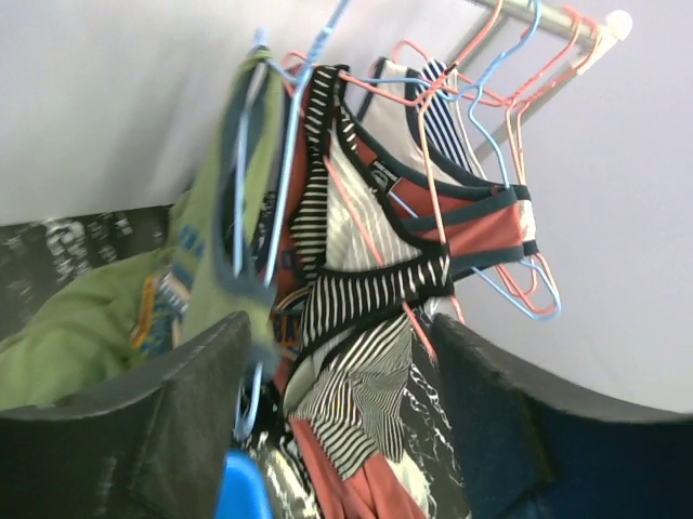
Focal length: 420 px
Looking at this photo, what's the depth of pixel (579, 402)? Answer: 6.7 centimeters.
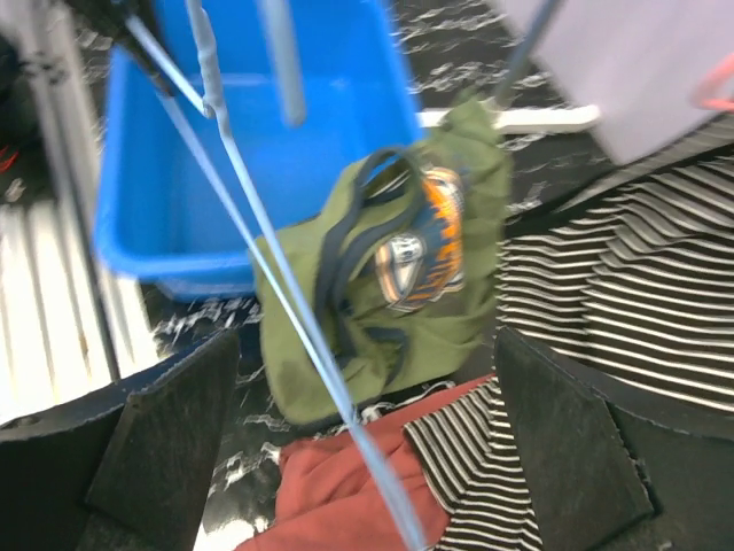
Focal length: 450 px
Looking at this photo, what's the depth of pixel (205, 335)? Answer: 46.3 centimeters.
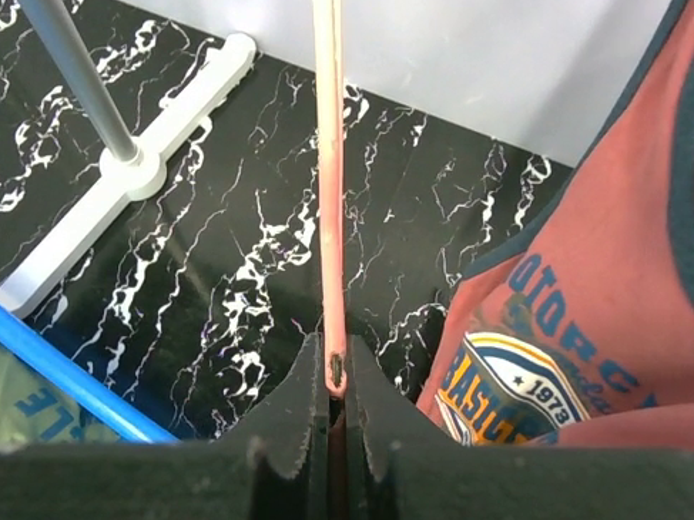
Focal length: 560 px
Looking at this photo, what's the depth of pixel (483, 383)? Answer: 39.1 centimeters.
